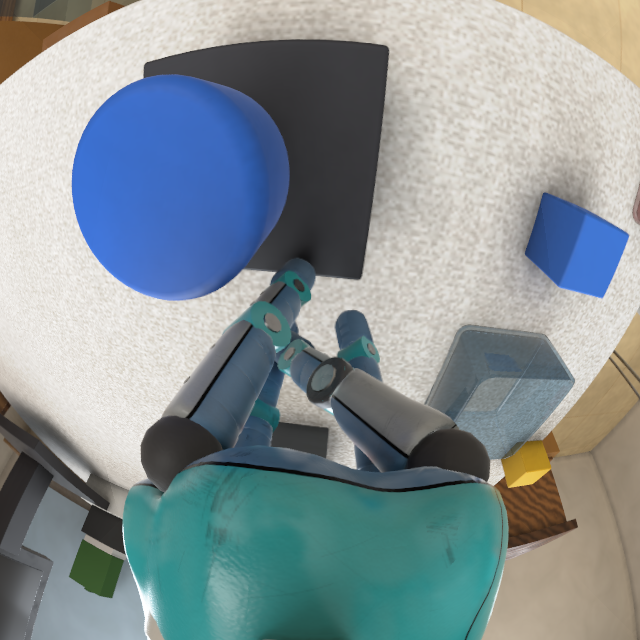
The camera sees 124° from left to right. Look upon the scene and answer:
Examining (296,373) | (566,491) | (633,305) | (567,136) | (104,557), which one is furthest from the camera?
(566,491)

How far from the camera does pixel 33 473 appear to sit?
1.471 ft

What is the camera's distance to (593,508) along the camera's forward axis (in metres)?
1.357

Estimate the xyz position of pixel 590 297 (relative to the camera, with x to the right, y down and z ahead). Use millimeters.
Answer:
(245, -20, 187)

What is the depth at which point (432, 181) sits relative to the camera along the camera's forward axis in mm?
160

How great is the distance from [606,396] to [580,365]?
217.4 cm

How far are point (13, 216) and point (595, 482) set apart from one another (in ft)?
11.684

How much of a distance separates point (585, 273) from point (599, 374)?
6.529ft

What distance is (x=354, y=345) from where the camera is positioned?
122 millimetres

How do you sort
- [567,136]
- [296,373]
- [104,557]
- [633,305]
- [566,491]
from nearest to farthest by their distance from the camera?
[296,373] < [567,136] < [633,305] < [104,557] < [566,491]

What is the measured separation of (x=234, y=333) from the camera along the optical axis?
0.068 m

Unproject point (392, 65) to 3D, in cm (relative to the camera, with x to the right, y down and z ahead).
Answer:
(4.1, -14.5, 12.0)

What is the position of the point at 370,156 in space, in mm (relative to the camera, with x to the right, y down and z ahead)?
(19, -61, 97)

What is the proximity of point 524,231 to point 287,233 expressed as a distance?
168mm

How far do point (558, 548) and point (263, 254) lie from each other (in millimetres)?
2707

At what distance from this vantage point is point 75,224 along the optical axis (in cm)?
19.2

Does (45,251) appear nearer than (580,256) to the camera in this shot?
No

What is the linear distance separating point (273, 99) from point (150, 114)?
0.222 ft

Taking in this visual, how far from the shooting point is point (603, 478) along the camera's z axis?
1.536m

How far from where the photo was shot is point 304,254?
0.123 meters

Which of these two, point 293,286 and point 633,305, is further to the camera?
point 633,305

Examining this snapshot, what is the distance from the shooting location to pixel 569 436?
1.649m

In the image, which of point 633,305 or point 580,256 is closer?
point 580,256
